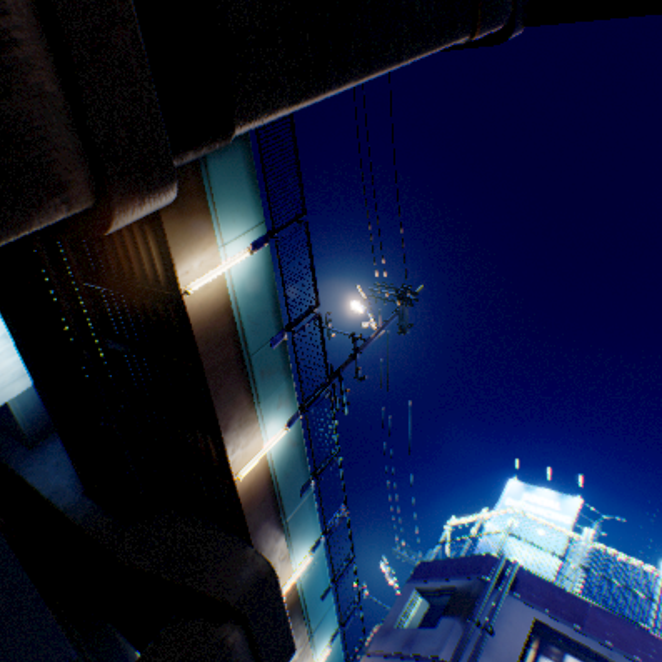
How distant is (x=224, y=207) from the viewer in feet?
33.3

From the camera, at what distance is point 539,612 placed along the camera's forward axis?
17.5 metres

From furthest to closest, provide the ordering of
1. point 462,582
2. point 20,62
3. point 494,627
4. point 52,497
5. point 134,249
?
point 462,582
point 494,627
point 52,497
point 134,249
point 20,62

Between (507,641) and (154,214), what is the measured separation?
51.5 feet

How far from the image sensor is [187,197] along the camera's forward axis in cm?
937

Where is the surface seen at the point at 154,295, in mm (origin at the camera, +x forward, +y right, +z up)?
(10445, -3623, 733)

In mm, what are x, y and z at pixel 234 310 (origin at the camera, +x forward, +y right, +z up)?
(11203, -2118, 460)

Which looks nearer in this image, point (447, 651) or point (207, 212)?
point (207, 212)

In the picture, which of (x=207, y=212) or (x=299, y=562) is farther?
(x=299, y=562)

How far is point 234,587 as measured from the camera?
13.1 metres

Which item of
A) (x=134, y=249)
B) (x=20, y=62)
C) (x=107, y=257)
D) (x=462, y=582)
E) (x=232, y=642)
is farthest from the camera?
(x=462, y=582)

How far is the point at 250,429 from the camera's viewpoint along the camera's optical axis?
1277 centimetres

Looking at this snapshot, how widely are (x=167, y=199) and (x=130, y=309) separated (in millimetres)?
4397

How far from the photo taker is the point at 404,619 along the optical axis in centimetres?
1983

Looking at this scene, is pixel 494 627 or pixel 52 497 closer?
pixel 52 497

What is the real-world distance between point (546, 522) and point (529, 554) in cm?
142

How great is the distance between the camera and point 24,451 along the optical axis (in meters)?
17.5

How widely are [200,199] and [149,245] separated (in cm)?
146

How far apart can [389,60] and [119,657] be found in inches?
1756

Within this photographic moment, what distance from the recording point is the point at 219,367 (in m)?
11.3

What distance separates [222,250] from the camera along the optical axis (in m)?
10.5

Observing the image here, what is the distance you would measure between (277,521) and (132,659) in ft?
60.6

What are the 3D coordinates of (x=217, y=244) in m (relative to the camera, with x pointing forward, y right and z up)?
(10.30, -2.30, 1.75)
